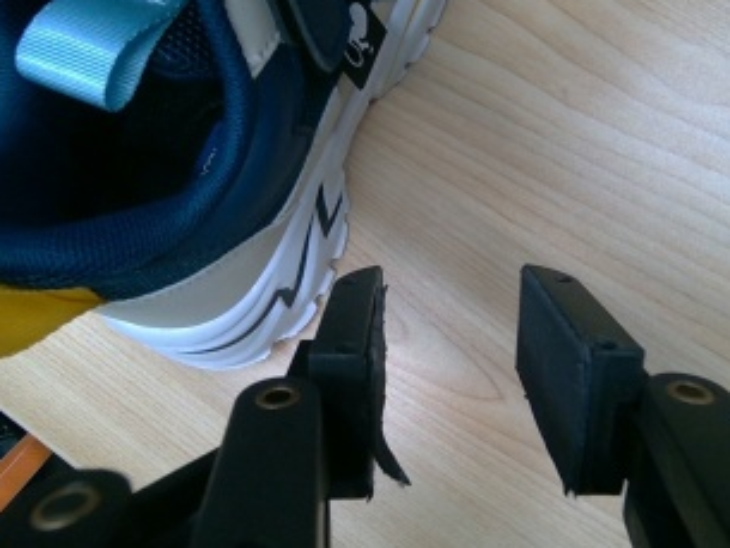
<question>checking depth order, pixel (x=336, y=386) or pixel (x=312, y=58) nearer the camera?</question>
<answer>Pixel (x=336, y=386).</answer>
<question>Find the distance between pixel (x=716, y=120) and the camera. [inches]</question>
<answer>6.3 inches.</answer>
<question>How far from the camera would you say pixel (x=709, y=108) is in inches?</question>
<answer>6.3 inches.</answer>
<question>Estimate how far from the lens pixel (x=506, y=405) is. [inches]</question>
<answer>6.9 inches.</answer>
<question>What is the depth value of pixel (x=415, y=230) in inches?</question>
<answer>7.2 inches.</answer>
